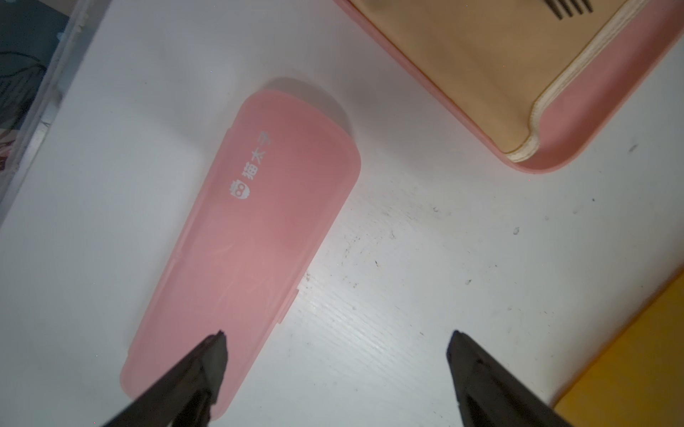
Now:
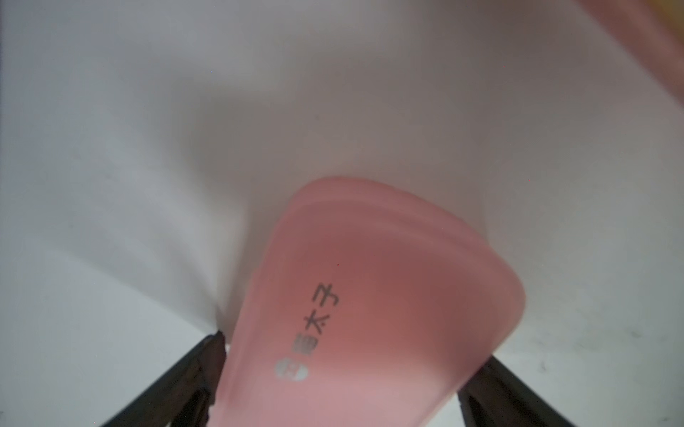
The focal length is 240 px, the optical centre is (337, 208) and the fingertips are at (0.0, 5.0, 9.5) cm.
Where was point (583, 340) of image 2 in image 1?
[409, 212]
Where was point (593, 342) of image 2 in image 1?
[415, 214]
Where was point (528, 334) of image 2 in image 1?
[379, 207]
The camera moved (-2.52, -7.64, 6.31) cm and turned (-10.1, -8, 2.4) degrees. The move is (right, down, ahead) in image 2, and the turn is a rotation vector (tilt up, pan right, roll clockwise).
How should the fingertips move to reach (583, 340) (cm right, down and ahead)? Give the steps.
Match in image 1: (409, 212)
Lens distortion: small
With the camera's turn undone = (409, 212) rotated by (10.1, 8, -2.4) degrees = (448, 164)
Parallax in y = 164 - 340 = -176 px
Pixels from centre = 164 - 208 = -44 px
Depth = (focal length * move down - pixels from centre * move ahead) / parallax = (240 * (-7.64) - (-44) * 6.31) / (-176) = (-1833.6 - (-277.64)) / (-176) = -1555.96 / (-176) = 8.8 cm
Right of the camera: about 9.1 cm
Down from the camera: about 4.5 cm
From the fingertips = (right, down, depth) - fingertips = (9.1, 4.5, 8.8) - (0.0, 5.0, 9.5) = (9.1, -0.5, -0.7) cm
Between the fingers? no
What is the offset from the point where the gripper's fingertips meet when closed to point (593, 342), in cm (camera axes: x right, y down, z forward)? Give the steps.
Match in image 1: (415, 214)
Lens distortion: small
With the camera's turn undone = (415, 214) rotated by (10.1, 8, -2.4) degrees = (455, 166)
Parallax in y = 166 - 342 = -176 px
Pixels from centre = 166 - 208 = -42 px
Depth = (focal length * move down - pixels from centre * move ahead) / parallax = (240 * (-7.64) - (-42) * 6.31) / (-176) = (-1833.6 - (-265.02)) / (-176) = -1568.58 / (-176) = 8.9 cm
Right of the camera: about 9.5 cm
Down from the camera: about 4.6 cm
From the fingertips = (right, down, depth) - fingertips = (9.5, 4.6, 8.9) - (0.0, 5.0, 9.5) = (9.5, -0.4, -0.6) cm
Between the fingers? no
